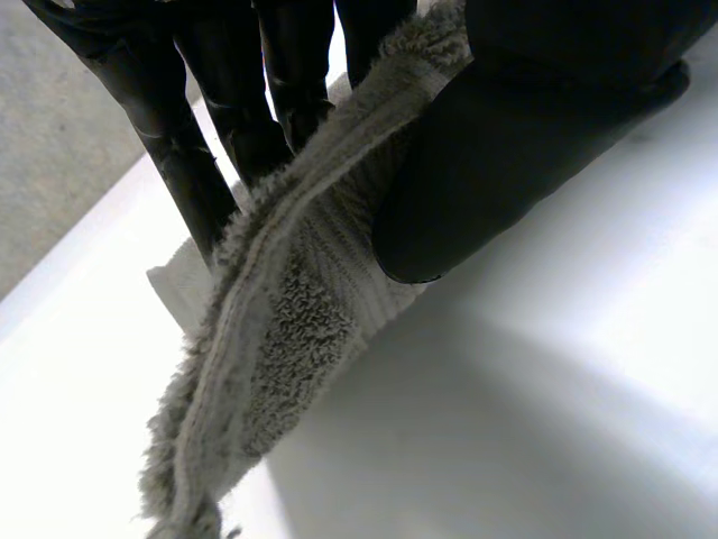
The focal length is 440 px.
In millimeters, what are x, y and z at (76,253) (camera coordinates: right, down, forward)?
(-378, -27, 584)

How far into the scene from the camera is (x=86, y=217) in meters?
0.664

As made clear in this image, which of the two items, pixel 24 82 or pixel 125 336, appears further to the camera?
pixel 24 82

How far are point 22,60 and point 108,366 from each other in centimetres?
48.0

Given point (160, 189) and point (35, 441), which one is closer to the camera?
point (35, 441)

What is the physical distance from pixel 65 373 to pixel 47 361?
0.056 m

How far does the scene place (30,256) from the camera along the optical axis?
655 millimetres

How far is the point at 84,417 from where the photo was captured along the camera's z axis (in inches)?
13.29

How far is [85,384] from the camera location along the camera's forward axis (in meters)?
0.365

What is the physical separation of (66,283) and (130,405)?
0.991 ft

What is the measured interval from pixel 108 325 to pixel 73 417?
8.9 cm

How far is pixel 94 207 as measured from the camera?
2.215 ft

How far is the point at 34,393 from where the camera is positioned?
0.405 meters

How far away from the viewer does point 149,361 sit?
33.5cm

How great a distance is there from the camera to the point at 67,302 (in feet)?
1.623

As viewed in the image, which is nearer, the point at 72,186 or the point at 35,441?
the point at 35,441

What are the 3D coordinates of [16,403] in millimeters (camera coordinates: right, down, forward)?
(-325, 123, 413)
